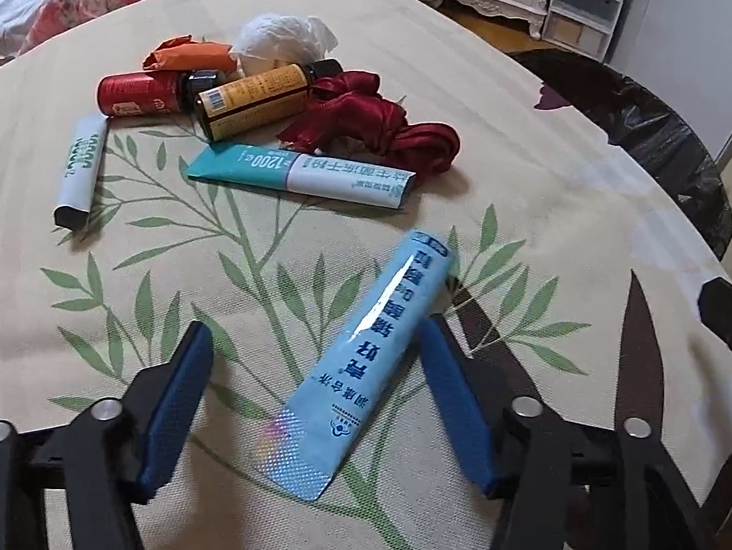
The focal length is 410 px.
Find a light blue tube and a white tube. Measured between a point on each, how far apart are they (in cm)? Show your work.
Light blue tube: at (369, 365), depth ≈ 11.1 cm
White tube: at (81, 172), depth ≈ 16.1 cm
Difference in the image plane ≈ 13.7 cm
Depth difference = 16.1 - 11.1 = 5.0 cm
Distance = sqrt(difference in the image plane^2 + depth difference^2) = sqrt(13.7^2 + 5.0^2) = 14.6 cm
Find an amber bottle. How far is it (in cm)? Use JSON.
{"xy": [253, 99], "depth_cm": 17.2}
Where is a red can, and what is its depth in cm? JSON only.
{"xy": [137, 93], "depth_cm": 18.8}
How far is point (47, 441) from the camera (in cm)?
6.4
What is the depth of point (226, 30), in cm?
26.0
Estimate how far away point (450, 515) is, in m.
0.087
